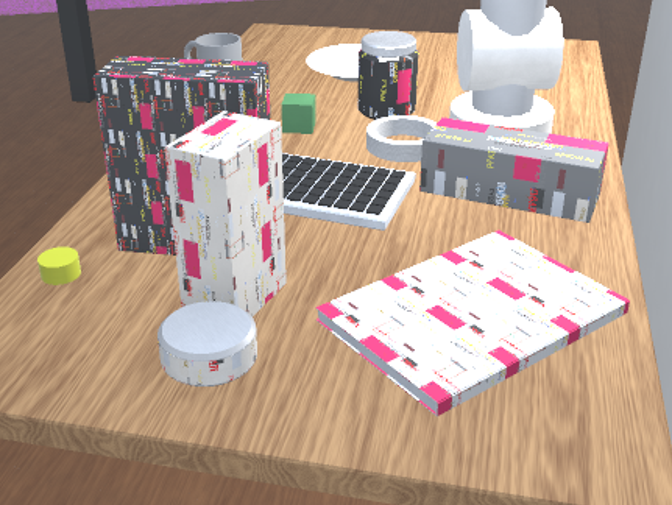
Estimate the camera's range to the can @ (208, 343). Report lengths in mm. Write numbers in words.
Seven hundred twenty-three millimetres.
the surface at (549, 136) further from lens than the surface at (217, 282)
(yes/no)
Yes.
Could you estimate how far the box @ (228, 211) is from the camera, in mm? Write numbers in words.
Seven hundred twenty-nine millimetres.
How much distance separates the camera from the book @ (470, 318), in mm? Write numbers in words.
Seven hundred ninety-one millimetres.
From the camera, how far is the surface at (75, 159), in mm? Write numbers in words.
Two thousand eight hundred eighteen millimetres.
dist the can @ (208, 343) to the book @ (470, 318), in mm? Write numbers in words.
Two hundred thirty-nine millimetres.
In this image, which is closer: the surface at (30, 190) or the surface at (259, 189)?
The surface at (259, 189).
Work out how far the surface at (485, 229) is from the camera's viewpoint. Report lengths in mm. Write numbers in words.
Nine hundred sixty millimetres.
